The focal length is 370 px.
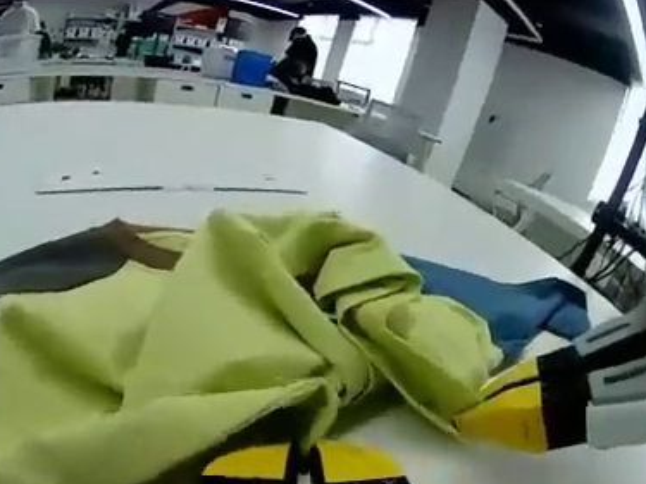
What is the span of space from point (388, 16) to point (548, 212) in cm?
465.6

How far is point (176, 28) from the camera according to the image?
447.8 centimetres

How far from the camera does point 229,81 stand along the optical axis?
7.471 ft

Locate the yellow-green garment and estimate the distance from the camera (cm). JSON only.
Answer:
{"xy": [195, 357], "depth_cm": 11.0}

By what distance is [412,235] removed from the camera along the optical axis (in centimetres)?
40.7

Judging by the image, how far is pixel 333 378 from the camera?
0.448ft

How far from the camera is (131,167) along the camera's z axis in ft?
1.151

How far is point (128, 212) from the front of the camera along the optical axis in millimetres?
263

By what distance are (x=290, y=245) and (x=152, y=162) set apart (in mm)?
290

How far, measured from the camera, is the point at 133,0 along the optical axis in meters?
4.508

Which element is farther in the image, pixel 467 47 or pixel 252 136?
pixel 467 47

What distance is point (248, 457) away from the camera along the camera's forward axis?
0.087m

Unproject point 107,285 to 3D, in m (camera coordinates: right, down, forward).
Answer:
(-0.108, 0.019, 0.160)

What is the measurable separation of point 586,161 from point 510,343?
181.25 inches

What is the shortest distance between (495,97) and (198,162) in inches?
199.90

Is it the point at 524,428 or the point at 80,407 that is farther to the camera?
the point at 524,428

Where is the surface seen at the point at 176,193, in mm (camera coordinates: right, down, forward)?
(-136, -48, 321)

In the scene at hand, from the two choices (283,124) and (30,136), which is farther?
(283,124)
